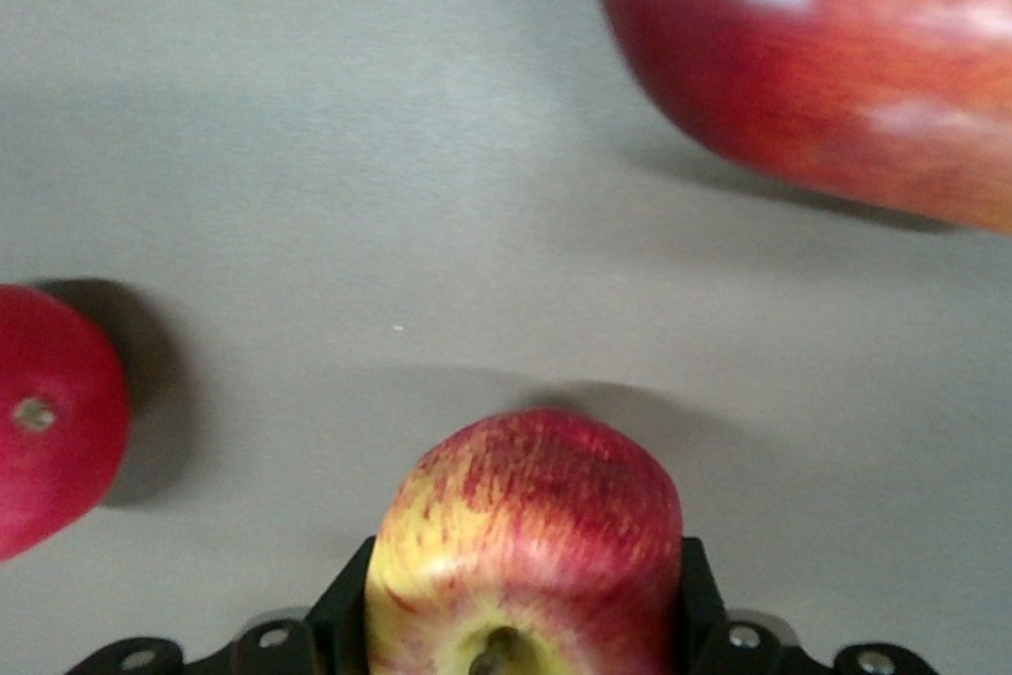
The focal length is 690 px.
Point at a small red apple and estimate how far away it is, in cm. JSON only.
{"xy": [64, 405], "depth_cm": 17.1}
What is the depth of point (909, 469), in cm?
18.4
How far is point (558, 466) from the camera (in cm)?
13.2
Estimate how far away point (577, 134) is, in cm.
17.5
